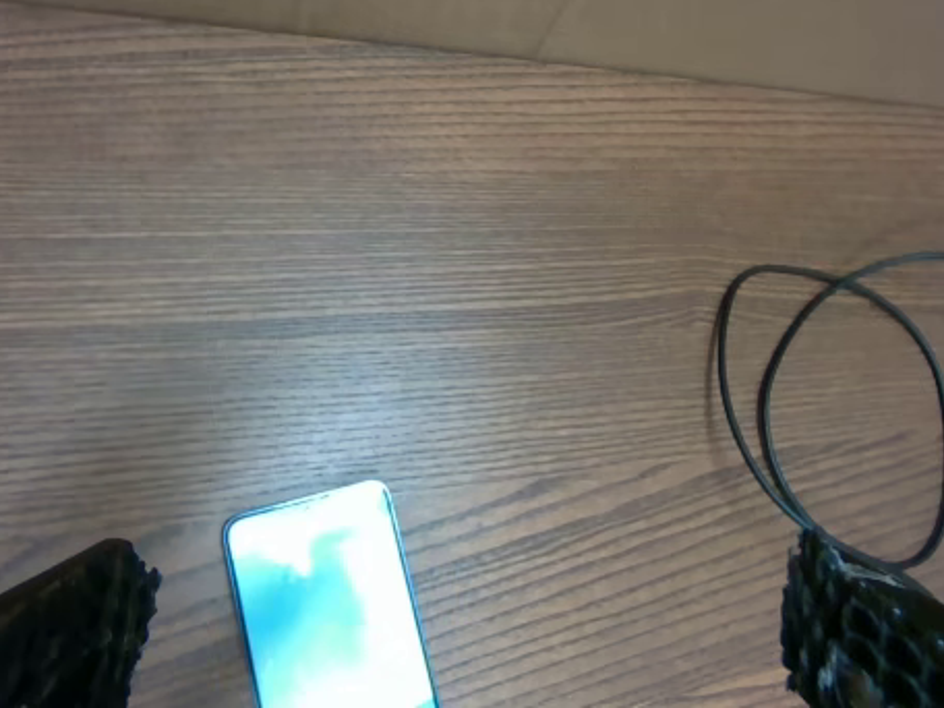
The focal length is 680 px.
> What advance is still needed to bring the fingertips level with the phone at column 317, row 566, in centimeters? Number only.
15.4
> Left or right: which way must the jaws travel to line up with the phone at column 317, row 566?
left
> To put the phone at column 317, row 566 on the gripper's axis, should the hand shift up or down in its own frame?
down
